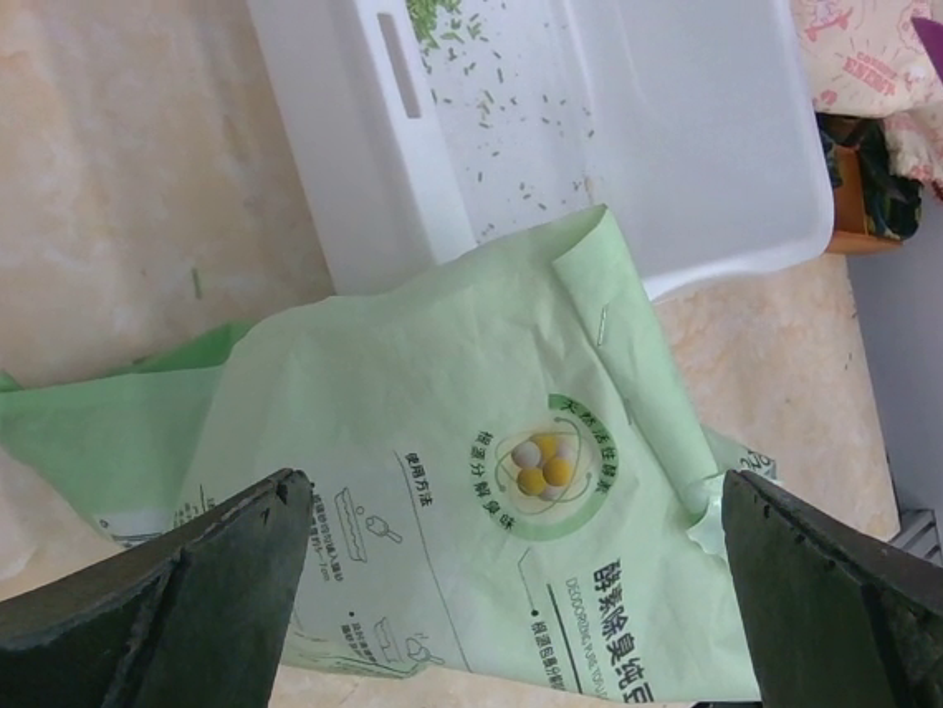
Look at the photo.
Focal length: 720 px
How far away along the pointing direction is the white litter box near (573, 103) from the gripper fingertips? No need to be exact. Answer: roughly 42 cm
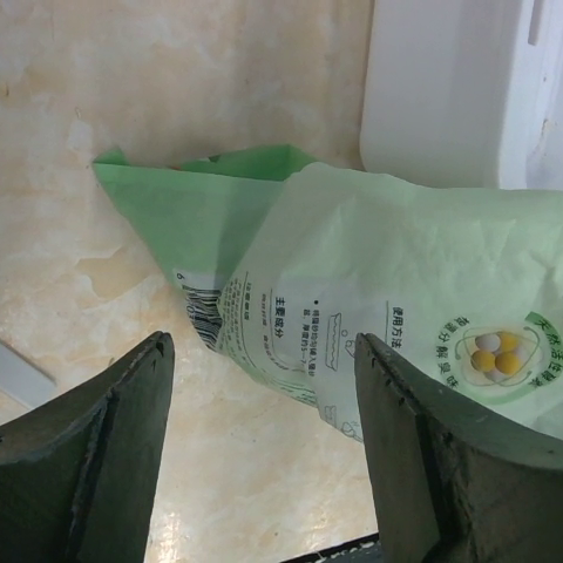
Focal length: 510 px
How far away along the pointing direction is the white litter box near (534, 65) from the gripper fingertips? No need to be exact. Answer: roughly 14 cm
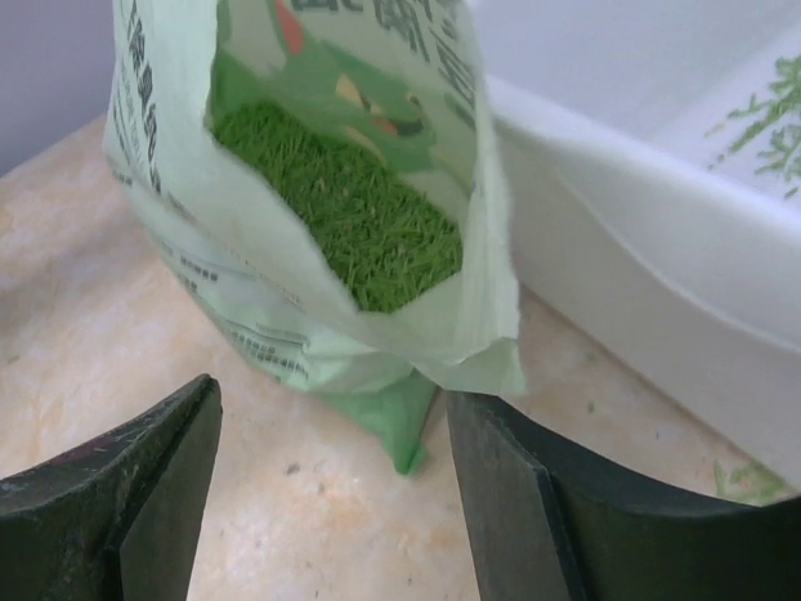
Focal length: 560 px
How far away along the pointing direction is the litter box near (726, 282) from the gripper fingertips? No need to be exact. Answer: roughly 2 cm
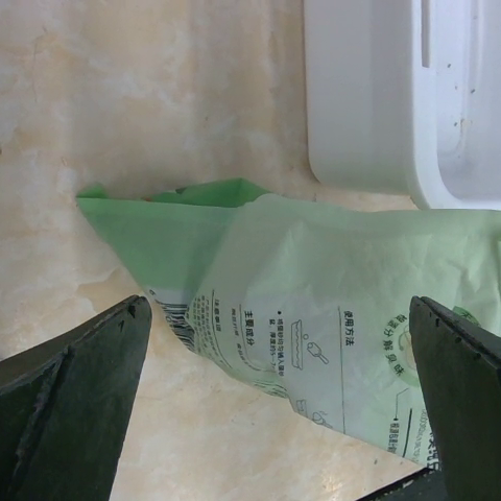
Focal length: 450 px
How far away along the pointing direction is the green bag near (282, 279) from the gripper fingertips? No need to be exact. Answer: roughly 5 cm
